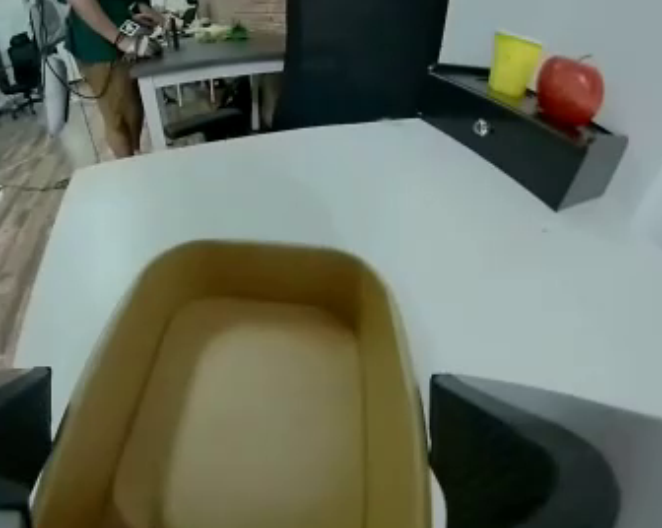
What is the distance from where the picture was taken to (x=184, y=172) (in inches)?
10.16

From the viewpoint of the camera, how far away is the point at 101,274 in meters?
0.16

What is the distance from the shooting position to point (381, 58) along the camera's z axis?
63.7 cm

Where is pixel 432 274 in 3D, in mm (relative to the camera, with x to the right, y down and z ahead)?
(70, 8, 213)

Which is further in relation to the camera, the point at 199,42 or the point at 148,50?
the point at 199,42

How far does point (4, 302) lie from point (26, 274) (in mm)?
175

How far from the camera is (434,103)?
39.8cm

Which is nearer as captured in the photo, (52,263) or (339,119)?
(52,263)

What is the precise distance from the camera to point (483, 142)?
35.3 cm

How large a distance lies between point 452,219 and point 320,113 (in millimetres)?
657

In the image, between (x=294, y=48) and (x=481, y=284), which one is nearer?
(x=481, y=284)

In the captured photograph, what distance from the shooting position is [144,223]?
0.20m

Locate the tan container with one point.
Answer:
(231, 475)

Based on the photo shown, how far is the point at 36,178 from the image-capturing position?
1.41 m

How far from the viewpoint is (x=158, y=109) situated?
0.85 meters

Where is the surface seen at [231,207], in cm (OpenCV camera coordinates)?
(-8.0, -4.6, 23.1)

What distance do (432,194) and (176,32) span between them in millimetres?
1493

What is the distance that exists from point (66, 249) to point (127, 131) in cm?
154.3
